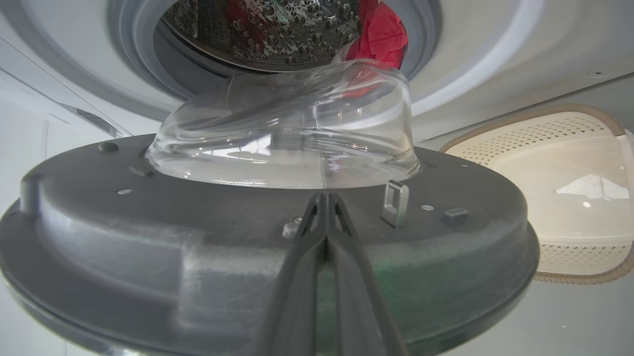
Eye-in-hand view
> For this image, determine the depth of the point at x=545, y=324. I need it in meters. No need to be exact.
0.39
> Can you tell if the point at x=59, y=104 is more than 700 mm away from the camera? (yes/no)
No
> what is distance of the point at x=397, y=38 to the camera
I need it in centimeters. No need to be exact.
25
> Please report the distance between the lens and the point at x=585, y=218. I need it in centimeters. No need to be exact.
34
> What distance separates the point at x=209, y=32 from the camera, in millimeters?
339
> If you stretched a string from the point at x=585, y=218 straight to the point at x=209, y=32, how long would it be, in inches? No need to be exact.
24
